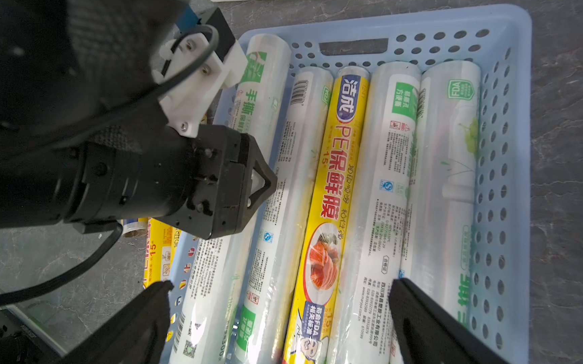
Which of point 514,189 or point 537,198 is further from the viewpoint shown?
point 537,198

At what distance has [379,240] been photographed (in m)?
0.200

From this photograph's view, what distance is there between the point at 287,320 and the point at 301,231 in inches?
3.20

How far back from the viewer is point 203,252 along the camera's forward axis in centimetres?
20.7

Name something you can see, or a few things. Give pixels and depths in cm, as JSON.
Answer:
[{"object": "light-blue basket", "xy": [513, 149], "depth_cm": 16.2}, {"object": "white-and-green roll", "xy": [260, 97], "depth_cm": 22.6}]

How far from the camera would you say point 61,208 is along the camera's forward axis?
9.3 centimetres

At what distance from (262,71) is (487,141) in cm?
20.9

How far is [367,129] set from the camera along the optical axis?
0.234 m

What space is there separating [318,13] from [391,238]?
0.314 metres

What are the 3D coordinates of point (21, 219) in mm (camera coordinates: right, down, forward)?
(-109, 14, 85)

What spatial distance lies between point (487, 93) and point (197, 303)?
0.308 metres

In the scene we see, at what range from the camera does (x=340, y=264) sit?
225mm

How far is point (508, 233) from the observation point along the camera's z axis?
0.507 feet

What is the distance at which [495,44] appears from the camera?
0.644 ft

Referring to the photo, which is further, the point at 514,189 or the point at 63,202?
the point at 514,189

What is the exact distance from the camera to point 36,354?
34.1cm

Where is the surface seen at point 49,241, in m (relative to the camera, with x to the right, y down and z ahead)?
(-0.456, 0.104, 0.403)

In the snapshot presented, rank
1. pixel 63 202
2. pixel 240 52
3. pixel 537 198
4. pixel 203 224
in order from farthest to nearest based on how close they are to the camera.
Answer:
pixel 537 198 > pixel 240 52 > pixel 203 224 > pixel 63 202
